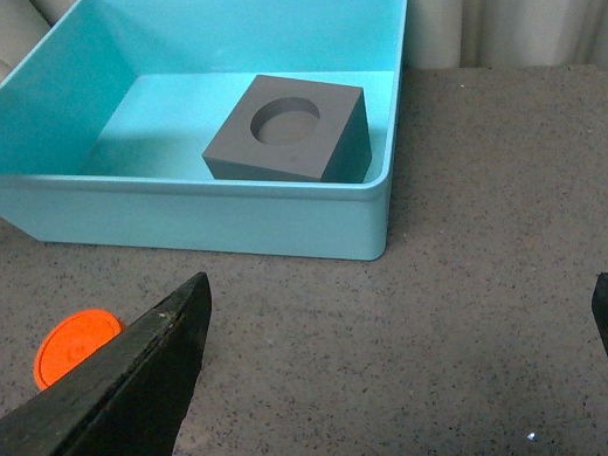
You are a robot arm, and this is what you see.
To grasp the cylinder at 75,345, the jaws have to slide left.
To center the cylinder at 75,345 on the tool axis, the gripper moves 0.15 meters to the left and 0.13 meters down.
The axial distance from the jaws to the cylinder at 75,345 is 0.09 meters.
